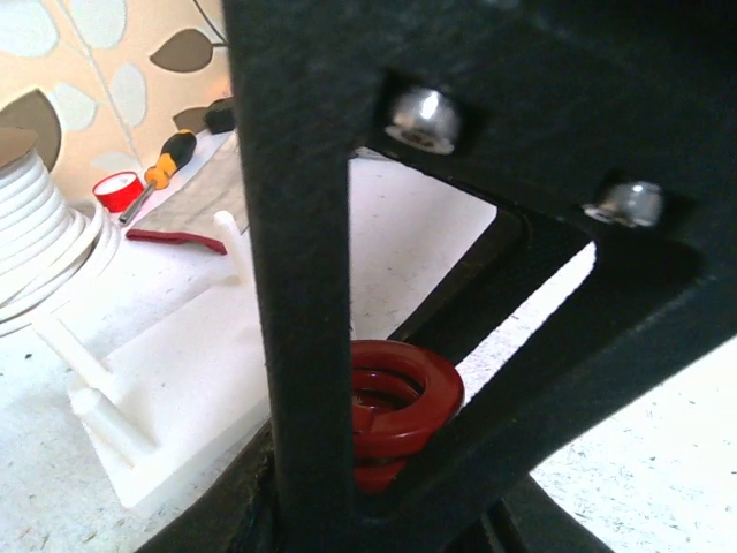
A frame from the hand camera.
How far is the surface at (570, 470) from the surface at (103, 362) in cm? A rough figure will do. 30 cm
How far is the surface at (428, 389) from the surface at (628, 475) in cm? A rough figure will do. 18 cm
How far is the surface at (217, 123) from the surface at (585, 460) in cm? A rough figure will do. 59 cm
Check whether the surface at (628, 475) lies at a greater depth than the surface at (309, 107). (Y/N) Y
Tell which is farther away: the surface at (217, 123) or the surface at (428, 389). the surface at (217, 123)
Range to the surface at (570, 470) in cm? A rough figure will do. 21 cm
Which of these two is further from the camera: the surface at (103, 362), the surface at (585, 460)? the surface at (103, 362)
